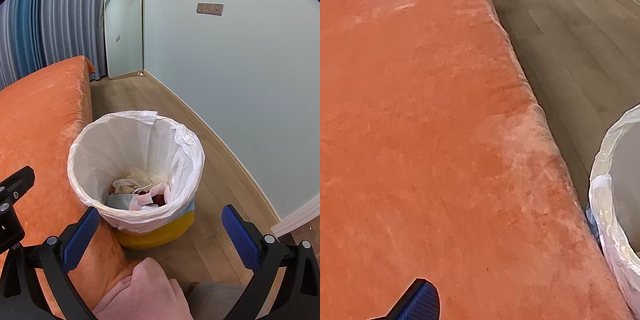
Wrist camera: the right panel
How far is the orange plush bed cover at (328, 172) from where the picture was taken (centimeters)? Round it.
39
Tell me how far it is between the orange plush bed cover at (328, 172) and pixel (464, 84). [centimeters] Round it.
19
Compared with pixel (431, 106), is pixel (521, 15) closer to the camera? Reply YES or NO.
NO
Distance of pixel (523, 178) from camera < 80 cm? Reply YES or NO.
YES
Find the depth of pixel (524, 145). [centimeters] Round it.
36
